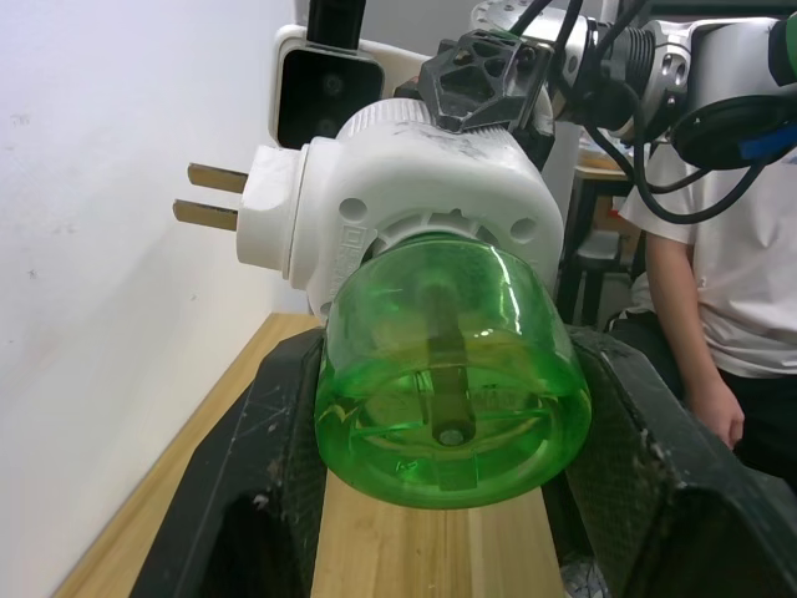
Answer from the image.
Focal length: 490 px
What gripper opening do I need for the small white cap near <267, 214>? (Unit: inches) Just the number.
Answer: 0.4
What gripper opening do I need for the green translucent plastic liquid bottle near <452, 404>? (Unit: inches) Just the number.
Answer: 1.5
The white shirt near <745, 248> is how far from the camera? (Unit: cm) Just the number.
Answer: 84.3
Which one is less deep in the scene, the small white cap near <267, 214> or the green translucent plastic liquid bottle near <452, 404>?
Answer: green translucent plastic liquid bottle
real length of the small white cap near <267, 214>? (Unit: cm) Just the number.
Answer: 2.6
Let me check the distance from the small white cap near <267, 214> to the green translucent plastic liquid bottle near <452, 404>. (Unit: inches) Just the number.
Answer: 2.3
